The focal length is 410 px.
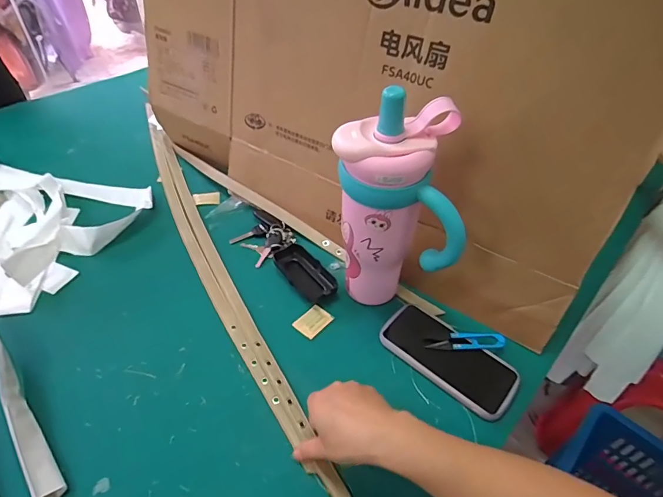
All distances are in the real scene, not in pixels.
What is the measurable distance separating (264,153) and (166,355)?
356 millimetres

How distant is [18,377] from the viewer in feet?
1.618

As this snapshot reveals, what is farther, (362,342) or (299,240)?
(299,240)

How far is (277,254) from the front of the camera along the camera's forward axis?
2.125 feet

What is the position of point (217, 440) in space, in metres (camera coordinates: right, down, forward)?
(-0.126, 0.213, 0.457)

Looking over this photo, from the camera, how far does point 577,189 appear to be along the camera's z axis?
473 millimetres

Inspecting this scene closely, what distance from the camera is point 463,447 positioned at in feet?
1.136

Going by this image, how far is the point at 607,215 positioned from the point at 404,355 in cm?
28.4

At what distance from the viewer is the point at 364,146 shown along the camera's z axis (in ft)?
1.386

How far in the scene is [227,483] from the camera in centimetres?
42.7

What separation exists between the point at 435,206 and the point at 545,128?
17.0cm

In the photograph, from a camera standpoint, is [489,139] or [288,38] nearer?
[489,139]

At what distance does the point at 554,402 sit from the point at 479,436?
0.977 metres

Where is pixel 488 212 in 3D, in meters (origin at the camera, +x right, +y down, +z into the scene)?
(0.205, -0.047, 0.540)

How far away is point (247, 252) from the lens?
2.194 ft

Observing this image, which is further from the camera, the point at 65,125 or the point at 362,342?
the point at 65,125

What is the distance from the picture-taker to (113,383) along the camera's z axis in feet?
1.647

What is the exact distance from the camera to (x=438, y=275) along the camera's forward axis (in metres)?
0.589

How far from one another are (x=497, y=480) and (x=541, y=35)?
43.5 centimetres

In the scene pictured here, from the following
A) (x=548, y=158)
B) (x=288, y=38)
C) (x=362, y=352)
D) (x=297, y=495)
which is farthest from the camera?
(x=288, y=38)

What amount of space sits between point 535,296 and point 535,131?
209 millimetres

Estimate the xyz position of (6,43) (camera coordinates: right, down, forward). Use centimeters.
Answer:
(-168.0, -106.3, 214.1)

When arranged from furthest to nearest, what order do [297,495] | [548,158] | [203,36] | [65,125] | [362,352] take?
[65,125]
[203,36]
[362,352]
[548,158]
[297,495]
